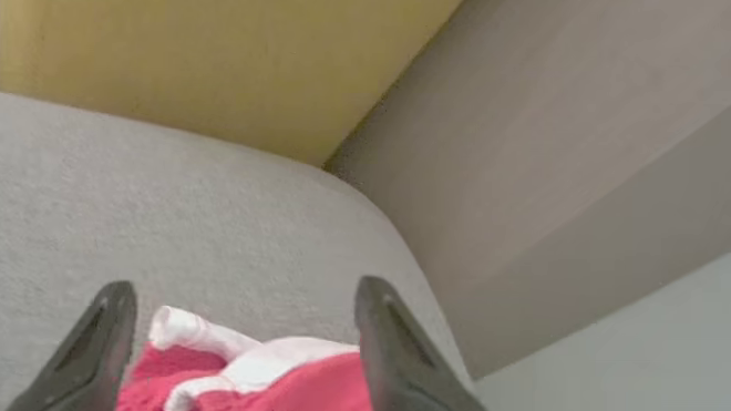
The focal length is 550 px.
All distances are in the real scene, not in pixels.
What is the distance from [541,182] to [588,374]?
29.0 cm

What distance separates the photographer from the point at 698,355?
52.9 centimetres

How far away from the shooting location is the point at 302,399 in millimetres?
192

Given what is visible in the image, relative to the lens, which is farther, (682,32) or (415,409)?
(682,32)

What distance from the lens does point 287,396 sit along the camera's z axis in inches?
7.36

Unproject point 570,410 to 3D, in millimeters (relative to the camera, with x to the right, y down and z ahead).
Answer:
(207, 212, 601)

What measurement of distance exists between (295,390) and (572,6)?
0.309m

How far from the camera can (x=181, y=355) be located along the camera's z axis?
19.1 centimetres

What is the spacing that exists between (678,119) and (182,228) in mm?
279

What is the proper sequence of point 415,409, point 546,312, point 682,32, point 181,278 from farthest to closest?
point 546,312, point 682,32, point 181,278, point 415,409

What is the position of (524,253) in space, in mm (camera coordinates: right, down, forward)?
(107, 34, 410)

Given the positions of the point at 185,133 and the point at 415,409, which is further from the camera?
the point at 185,133

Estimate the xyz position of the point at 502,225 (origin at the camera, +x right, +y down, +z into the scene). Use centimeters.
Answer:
(9.3, 1.5, 41.4)

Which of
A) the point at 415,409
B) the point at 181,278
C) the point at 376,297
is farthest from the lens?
the point at 181,278

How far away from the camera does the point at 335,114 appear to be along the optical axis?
47.8 centimetres

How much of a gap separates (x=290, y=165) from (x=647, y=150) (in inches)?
8.51

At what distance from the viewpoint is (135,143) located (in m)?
0.302

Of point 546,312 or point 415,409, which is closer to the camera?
point 415,409

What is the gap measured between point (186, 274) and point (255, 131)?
21.9 centimetres

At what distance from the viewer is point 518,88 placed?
407 millimetres

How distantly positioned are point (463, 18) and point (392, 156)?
0.116m

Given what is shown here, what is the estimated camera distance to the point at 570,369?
1.993 ft

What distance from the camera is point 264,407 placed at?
179mm
